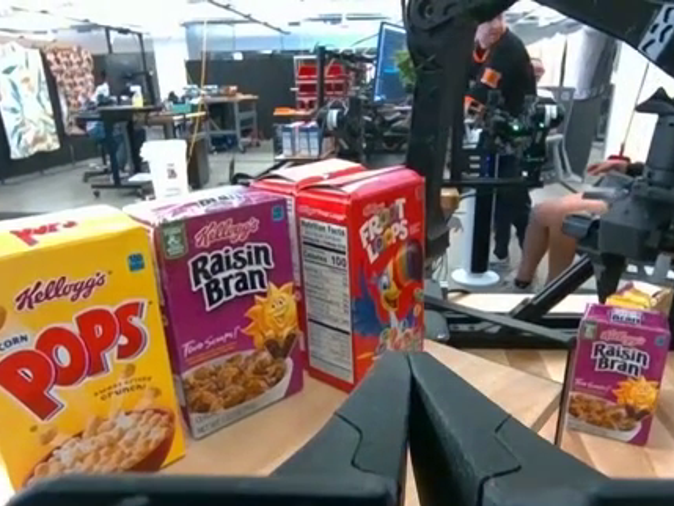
(1) Suppose a robot drags the magenta box at (624,337) a little to the left. Relative to the image, is that toward the centre or away from the centre?
A) toward the centre B) away from the centre
Solution: A) toward the centre
(2) Seen through the front of a slide of this image, which side holds the magenta box at (624,337), right or left?
A) right B) left
Solution: A) right
